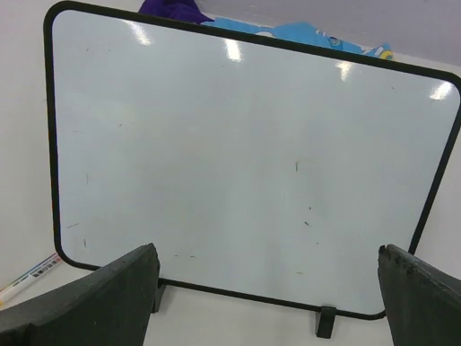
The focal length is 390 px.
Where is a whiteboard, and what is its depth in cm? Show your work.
Pixel: (249, 153)
Edge pixels: (50, 128), (428, 199)
Size in pixels = √((428 - 50)² + (199 - 128)²) = 385 px
Actual size ≈ 29.3 cm
Distance from the camera = focal length × actual size / size in pixels = 390 × 29.3 / 385 = 29.7 cm
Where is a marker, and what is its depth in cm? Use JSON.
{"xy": [52, 261], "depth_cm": 35.4}
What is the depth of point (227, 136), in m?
0.287
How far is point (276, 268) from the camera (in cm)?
32.7
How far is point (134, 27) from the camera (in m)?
0.261
